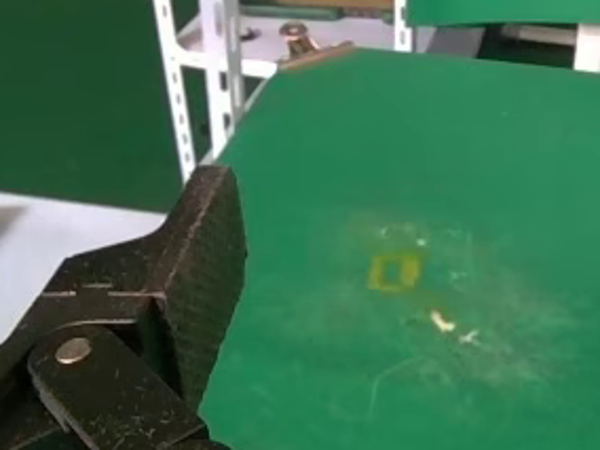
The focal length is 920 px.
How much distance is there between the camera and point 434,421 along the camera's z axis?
510 mm

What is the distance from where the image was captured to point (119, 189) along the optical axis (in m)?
2.050

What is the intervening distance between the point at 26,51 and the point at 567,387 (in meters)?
2.211

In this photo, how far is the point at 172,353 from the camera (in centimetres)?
13.0

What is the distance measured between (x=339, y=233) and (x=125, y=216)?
283 millimetres

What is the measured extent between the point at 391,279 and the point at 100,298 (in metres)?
0.475

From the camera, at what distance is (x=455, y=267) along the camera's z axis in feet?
1.973

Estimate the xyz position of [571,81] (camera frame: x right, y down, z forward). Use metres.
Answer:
(0.236, -0.124, 0.769)

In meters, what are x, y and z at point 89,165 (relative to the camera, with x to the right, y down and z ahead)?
(-0.445, -0.135, 2.113)

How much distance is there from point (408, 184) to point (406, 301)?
0.387ft

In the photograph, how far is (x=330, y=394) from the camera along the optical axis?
0.528 metres

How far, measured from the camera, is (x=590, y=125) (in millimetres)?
716

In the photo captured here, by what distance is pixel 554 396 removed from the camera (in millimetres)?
517

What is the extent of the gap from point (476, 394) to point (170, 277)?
1.366 feet

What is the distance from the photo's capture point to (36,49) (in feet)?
8.204

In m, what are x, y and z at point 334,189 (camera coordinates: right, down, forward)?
(0.027, -0.027, 0.669)

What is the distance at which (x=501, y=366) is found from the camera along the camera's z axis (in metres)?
0.535

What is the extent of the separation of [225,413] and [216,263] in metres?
0.388
